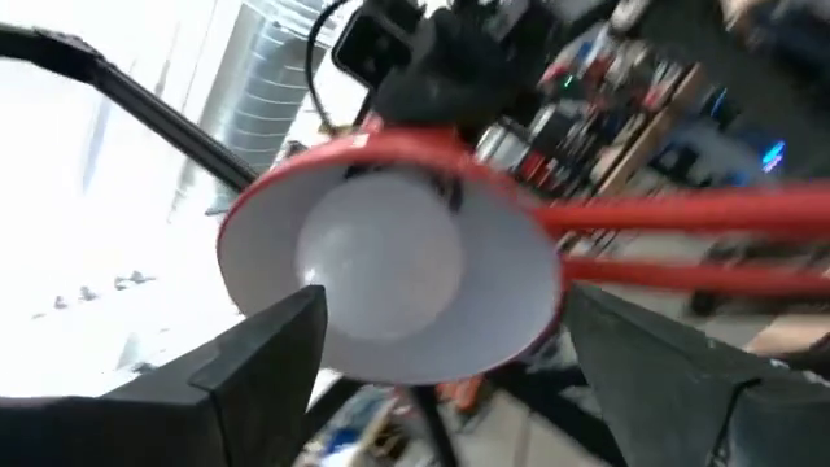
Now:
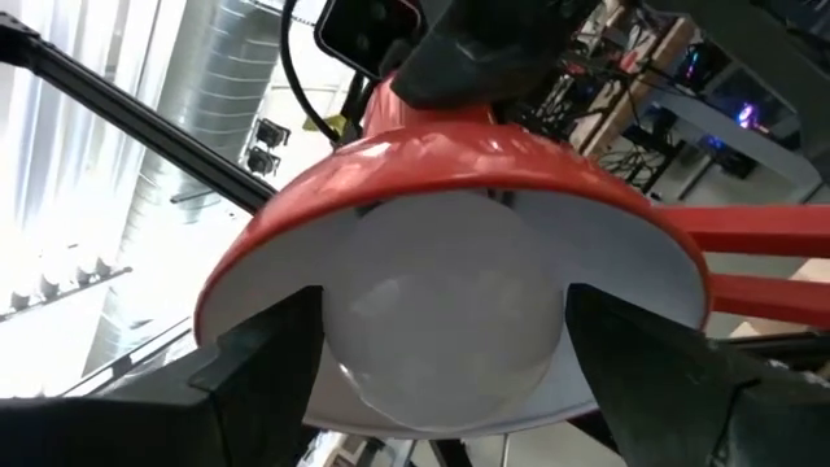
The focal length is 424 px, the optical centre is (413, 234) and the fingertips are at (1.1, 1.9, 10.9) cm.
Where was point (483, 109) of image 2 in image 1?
[448, 126]
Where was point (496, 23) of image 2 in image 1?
[463, 65]
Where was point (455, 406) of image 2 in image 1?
[380, 323]
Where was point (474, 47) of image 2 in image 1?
[440, 81]
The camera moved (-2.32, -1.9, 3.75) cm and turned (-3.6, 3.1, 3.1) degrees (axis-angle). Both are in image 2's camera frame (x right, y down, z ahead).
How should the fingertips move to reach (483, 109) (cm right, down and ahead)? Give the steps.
Match in image 1: (448, 126)
Lens distortion: small
With the camera's turn undone = (448, 126) rotated by (3.6, -3.1, -3.1) degrees = (419, 96)
Shift in x = 419 - 483 = -64 px
Pixels from centre = 419 - 413 = 6 px
Depth = (focal length · move right - pixels from centre · move ahead) / shift = (424 · (-2.32) - 6 · 3.75) / (-64) = (-983.68 - 22.5) / (-64) = -1006.18 / (-64) = 15.7 cm
Right of the camera = (x - centre x) · depth / focal length = (483 - 413) · 15.7 / 424 = 2.6 cm
Down from the camera = (y - centre y) · depth / focal length = (109 - 234) · 15.7 / 424 = -4.6 cm
From the fingertips = (right, down, depth) - fingertips = (2.6, -4.6, 15.7) - (1.1, 1.9, 10.9) = (1.5, -6.5, 4.8) cm
Would the fingertips close on that exact spot? no
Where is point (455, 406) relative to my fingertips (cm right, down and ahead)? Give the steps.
Match in image 1: (380, 323)
Lens distortion: small
With the camera's turn undone = (380, 323) rotated by (3.6, -3.1, -3.1) degrees = (361, 298)
Shift in y = 298 - 406 = -108 px
Pixels from centre = 298 - 234 = 64 px
Depth = (focal length · move down - pixels from centre · move ahead) / shift = (424 · (-1.9) - 64 · 3.75) / (-108) = (-805.6 - 240) / (-108) = -1045.6 / (-108) = 9.7 cm
Right of the camera = (x - centre x) · depth / focal length = (455 - 413) · 9.7 / 424 = 1.0 cm
Down from the camera = (y - centre y) · depth / focal length = (406 - 234) · 9.7 / 424 = 3.9 cm
From the fingertips = (right, down, depth) - fingertips = (1.0, 3.9, 9.7) - (1.1, 1.9, 10.9) = (-0.1, 2.0, -1.2) cm
Would the fingertips close on that exact spot? maybe
